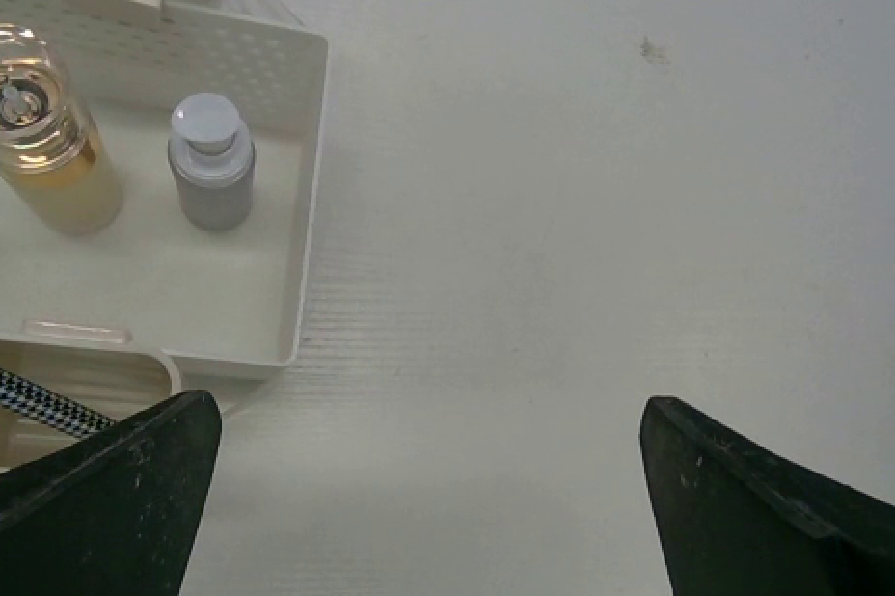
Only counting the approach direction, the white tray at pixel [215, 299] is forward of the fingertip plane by 14 cm.
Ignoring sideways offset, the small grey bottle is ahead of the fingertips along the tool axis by 11 cm.
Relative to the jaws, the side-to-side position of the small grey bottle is 7 cm left.
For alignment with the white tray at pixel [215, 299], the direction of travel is left.
